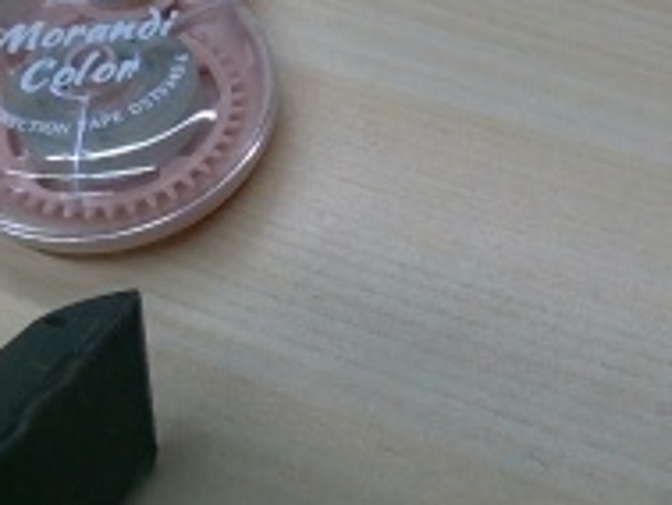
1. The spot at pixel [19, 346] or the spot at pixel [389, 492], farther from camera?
spot at pixel [389, 492]
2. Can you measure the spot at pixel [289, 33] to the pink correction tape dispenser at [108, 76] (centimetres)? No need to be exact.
4
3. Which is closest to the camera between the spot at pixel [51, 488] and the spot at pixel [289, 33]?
spot at pixel [51, 488]
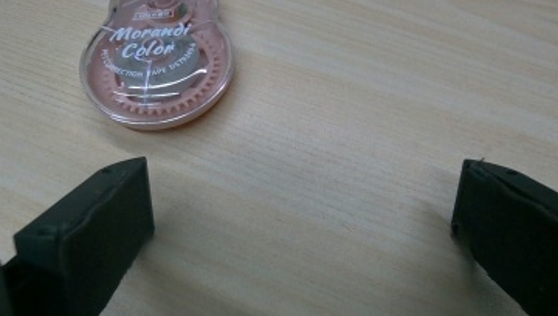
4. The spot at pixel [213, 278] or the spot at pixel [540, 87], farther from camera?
spot at pixel [540, 87]
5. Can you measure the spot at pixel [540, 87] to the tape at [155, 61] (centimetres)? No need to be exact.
14
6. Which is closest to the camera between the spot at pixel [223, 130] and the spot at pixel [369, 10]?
spot at pixel [223, 130]
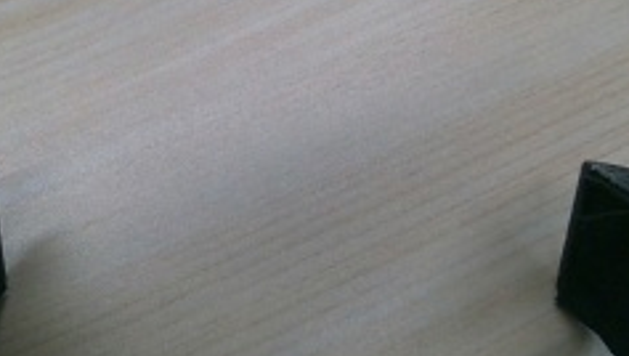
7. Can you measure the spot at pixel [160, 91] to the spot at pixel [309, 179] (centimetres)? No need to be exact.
4
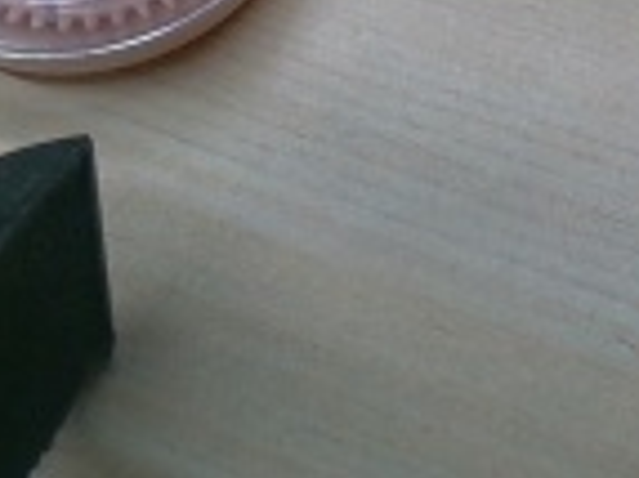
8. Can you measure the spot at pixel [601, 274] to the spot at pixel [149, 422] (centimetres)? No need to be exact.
5
